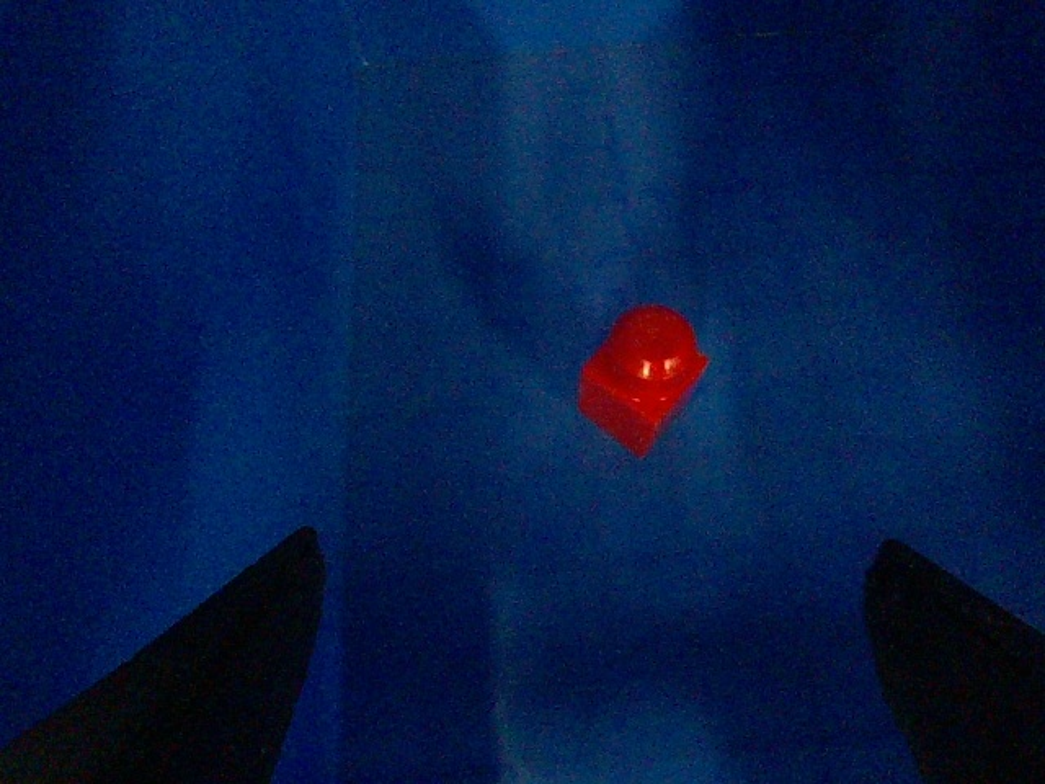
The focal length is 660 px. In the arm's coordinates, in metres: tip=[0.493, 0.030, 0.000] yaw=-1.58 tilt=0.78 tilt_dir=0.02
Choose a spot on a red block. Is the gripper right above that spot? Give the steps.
Red block: pixel (637, 383)
Going straight down, the gripper lands at: (573, 566)
Error right in the image ~ 0.019 m
Error up in the image ~ 0.059 m
Image right, in the arm's axes = (cos(yaw), sin(yaw)) = (cos(-1.58), sin(-1.58)) = (-0.009, -1.000)
Image up, in the arm's axes = (-sin(yaw), cos(yaw)) = (1.000, -0.009)
Move = error right * image right + error up * image up = 0.019 * (-0.009, -1.000) + 0.059 * (1.000, -0.009) = (0.059, -0.020) m
Target = tip + move = (0.493, 0.030) + (0.059, -0.020) = (0.552, 0.010) m
Distance to move = sqrt(0.059**2 + (-0.020)**2) = 0.062 m
Lined up (within 0.02 m)? 0.062 >= 0.02, so no
